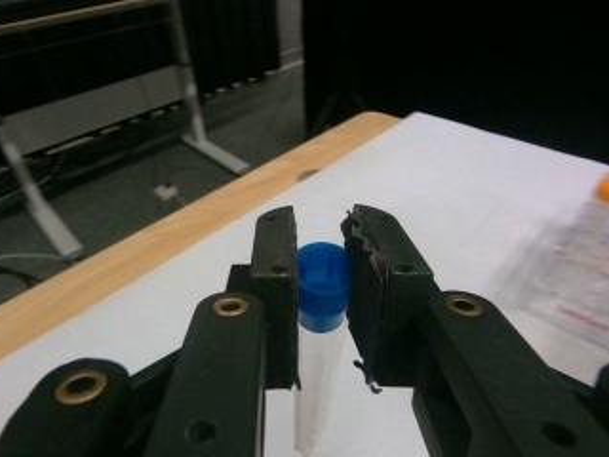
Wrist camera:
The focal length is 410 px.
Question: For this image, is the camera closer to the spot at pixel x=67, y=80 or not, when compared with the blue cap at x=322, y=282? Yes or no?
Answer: No.

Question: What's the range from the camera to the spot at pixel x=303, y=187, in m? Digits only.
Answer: 0.548

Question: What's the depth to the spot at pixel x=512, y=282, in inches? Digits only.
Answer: 16.1

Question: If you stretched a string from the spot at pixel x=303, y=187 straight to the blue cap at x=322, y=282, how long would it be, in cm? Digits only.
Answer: 46.1

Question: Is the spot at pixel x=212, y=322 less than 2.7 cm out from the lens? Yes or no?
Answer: No.

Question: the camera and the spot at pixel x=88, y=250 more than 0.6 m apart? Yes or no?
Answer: Yes.

